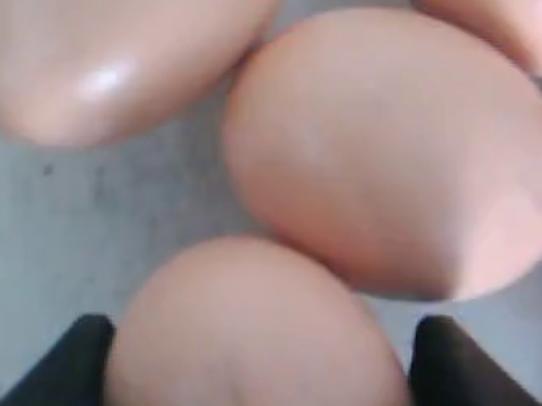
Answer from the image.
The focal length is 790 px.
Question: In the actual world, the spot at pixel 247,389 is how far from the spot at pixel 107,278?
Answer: 0.056 m

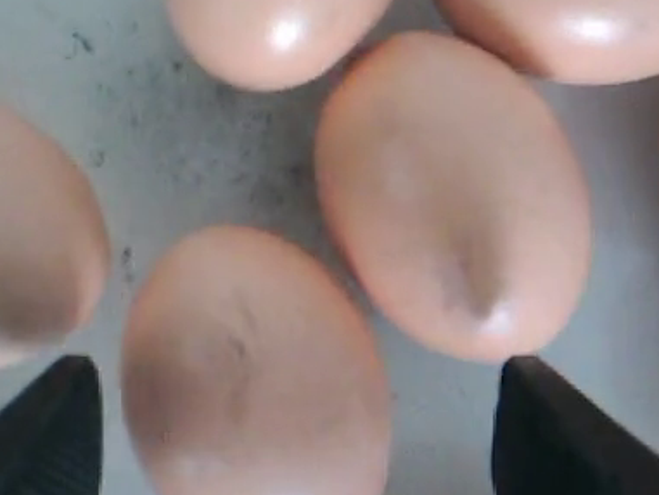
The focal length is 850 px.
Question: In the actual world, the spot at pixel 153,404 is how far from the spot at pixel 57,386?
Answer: 0.020 m

